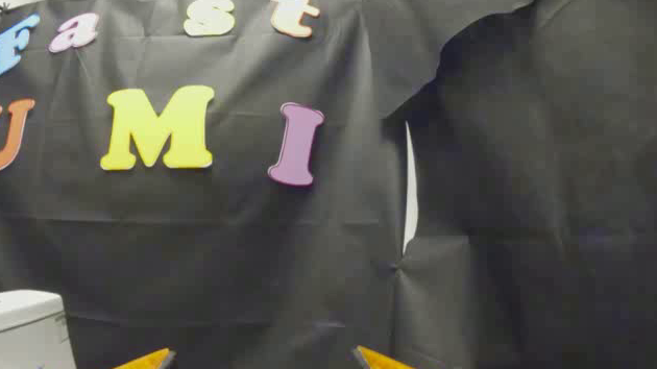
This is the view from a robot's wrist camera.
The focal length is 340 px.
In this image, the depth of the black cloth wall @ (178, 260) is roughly 102.5 cm.
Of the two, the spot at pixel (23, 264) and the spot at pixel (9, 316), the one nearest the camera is the spot at pixel (9, 316).
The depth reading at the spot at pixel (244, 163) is 111.0 cm.
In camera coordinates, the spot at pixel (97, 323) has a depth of 90.4 cm.
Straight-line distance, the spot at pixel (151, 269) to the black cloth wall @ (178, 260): 10.7 cm.
